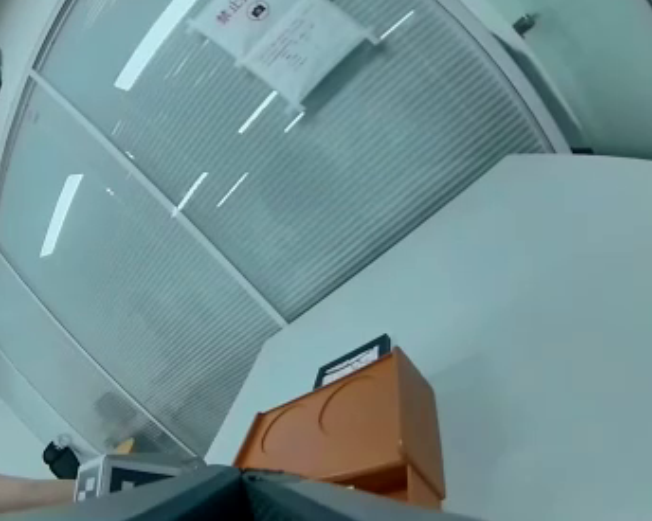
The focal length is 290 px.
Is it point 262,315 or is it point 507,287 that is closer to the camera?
point 507,287

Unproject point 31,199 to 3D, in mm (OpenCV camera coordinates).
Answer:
(-1402, -402, 966)

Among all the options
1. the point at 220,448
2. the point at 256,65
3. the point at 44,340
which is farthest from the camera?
the point at 44,340

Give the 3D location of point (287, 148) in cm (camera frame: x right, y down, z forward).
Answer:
(-10.8, -34.9, 89.3)

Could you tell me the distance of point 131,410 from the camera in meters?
1.288

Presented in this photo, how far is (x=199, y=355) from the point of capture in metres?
1.125

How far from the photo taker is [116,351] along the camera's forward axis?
45.84 inches

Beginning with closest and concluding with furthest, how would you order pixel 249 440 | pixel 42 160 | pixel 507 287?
pixel 249 440 → pixel 507 287 → pixel 42 160

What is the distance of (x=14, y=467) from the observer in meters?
1.261

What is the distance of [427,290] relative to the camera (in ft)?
1.754

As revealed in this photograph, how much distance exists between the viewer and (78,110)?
2.803 feet

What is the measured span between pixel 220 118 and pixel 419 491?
1024 mm

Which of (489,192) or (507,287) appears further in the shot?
(489,192)

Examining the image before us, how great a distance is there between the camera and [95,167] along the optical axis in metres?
0.919

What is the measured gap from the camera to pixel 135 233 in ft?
3.233

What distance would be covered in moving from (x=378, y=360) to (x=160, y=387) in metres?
1.373

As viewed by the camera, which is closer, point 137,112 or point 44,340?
point 137,112

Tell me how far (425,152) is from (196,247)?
2.672ft

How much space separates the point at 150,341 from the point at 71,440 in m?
1.875

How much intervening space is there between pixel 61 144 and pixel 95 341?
3.359 feet

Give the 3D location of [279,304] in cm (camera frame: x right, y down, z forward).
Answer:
(-16.5, 15.5, 102.6)

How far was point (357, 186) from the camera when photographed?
2.994 feet

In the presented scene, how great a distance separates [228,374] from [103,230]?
2.795 ft
